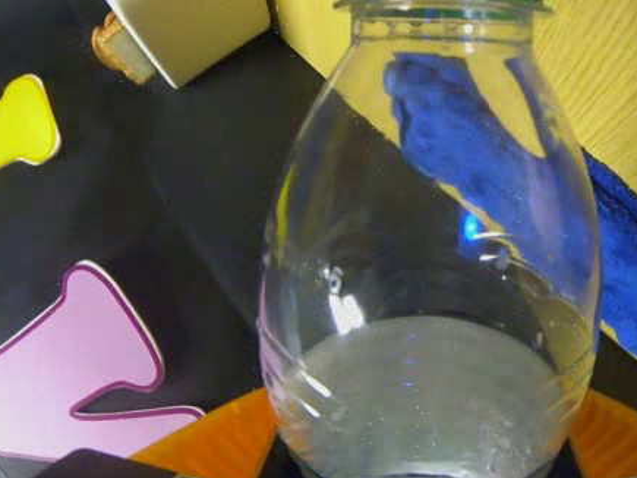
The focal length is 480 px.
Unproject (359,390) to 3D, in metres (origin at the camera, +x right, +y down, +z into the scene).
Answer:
(0.005, 0.027, 0.070)

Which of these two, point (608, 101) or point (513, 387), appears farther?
point (608, 101)

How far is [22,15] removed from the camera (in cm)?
48.0

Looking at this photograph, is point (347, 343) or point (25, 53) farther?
point (25, 53)

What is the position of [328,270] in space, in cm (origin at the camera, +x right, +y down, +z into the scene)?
(0.1, 0.5, 6.8)

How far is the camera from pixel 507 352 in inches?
2.58

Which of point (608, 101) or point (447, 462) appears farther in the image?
point (608, 101)

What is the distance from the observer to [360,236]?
0.214 ft

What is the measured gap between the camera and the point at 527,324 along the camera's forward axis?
0.065 metres

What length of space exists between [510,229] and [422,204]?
0.013 m

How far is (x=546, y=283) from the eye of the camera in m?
0.064

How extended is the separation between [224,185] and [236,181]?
1.2 centimetres

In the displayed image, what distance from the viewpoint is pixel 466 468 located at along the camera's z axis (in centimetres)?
6.9

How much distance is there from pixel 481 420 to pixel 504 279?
0.090ft

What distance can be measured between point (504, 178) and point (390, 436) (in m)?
0.050

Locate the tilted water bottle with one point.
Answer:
(429,270)

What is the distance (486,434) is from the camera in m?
0.068

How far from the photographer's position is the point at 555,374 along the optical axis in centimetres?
6.8
